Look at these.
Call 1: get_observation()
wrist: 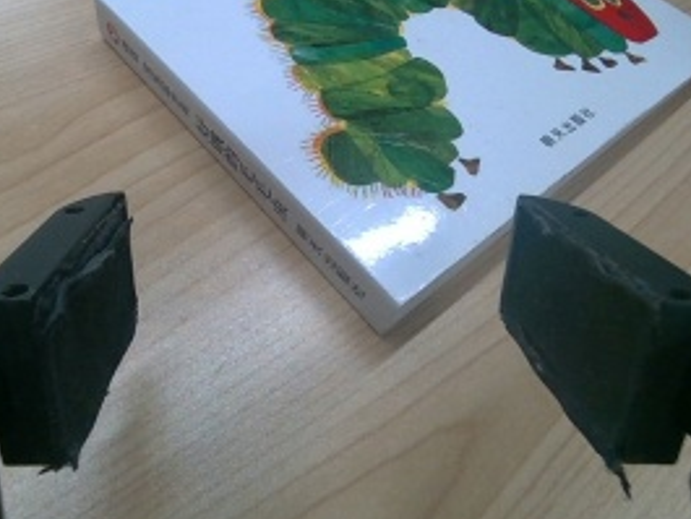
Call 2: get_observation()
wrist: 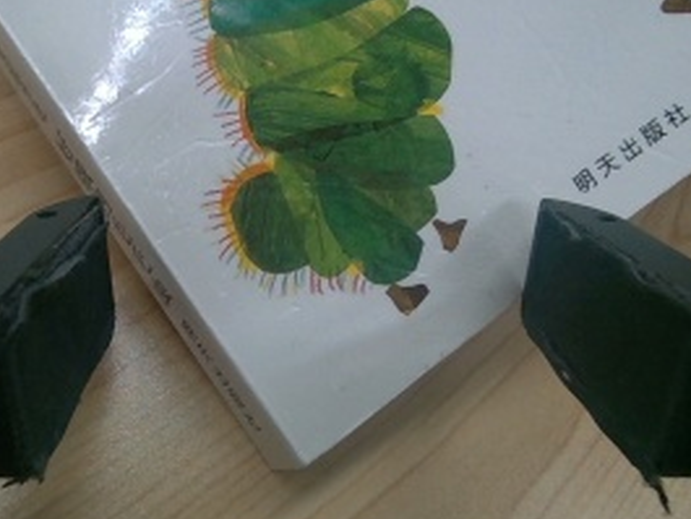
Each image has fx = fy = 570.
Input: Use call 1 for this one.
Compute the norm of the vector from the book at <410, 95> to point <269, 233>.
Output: Roughly 5.7 centimeters
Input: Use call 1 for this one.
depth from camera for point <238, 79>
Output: Roughly 15.0 centimeters
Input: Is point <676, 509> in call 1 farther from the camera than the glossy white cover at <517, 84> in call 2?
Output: Yes
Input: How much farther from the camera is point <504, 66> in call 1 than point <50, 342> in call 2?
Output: 10.5 centimeters
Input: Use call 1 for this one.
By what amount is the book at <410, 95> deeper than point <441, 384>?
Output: Roughly 2.7 centimeters
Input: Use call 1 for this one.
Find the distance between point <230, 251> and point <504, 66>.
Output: Roughly 10.3 centimeters
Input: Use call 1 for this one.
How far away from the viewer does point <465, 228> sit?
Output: Roughly 14.0 centimeters
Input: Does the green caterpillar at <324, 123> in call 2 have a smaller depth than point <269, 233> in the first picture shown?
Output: Yes
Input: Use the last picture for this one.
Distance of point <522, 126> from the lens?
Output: Roughly 10.8 centimeters
